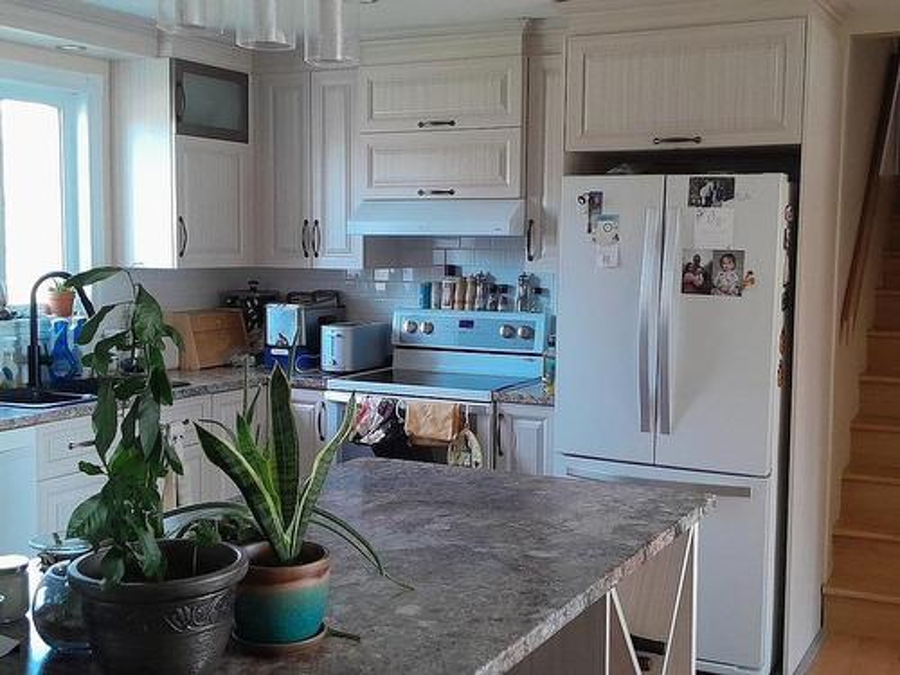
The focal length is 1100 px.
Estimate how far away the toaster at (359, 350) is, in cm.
507.0
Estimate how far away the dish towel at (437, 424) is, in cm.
454.7
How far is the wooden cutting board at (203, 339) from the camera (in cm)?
526.6
